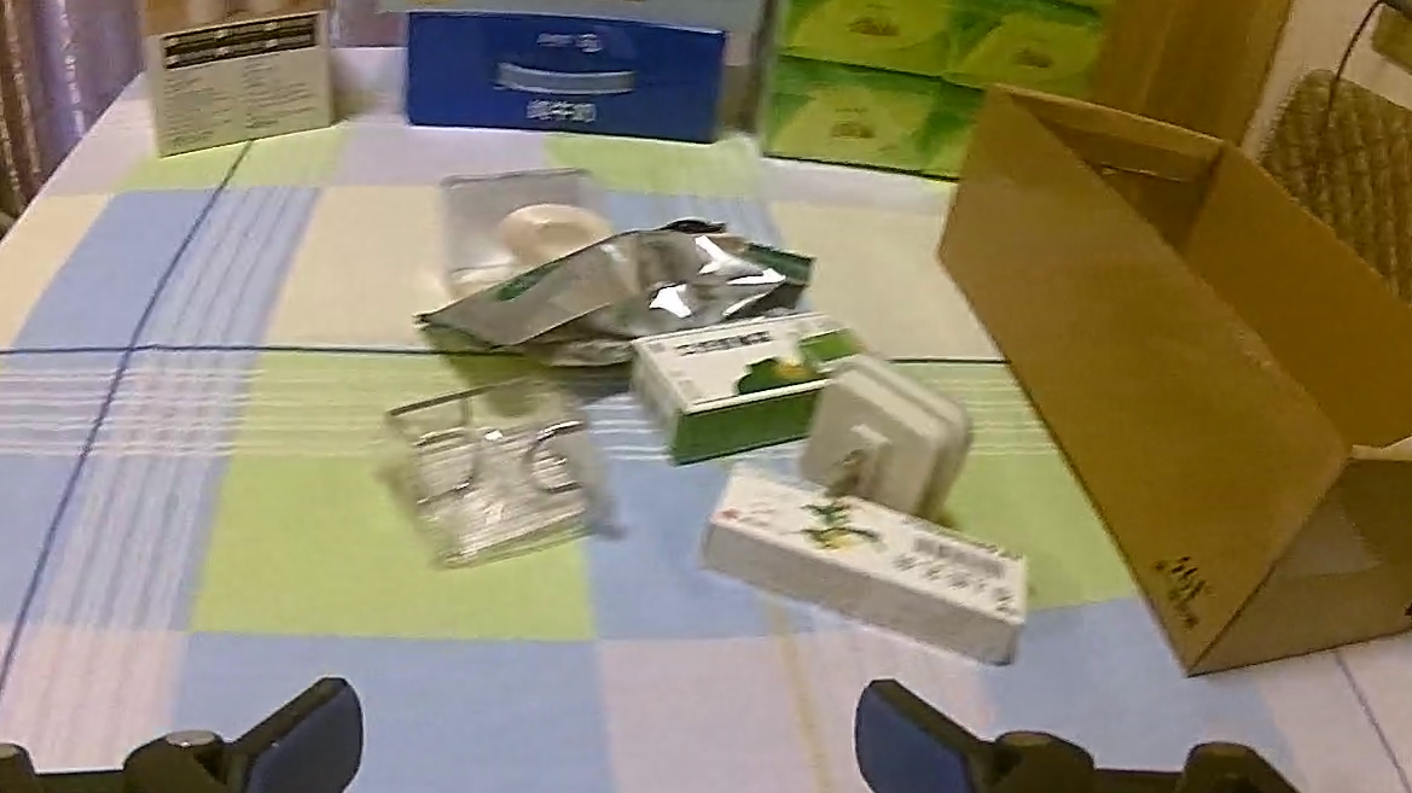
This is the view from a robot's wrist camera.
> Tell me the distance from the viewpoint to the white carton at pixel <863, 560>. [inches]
12.8 inches
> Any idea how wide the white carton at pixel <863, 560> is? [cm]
4.4 centimetres
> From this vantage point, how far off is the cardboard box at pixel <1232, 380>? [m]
0.300 metres
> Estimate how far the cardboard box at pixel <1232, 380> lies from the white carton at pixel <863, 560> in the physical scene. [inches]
6.9 inches
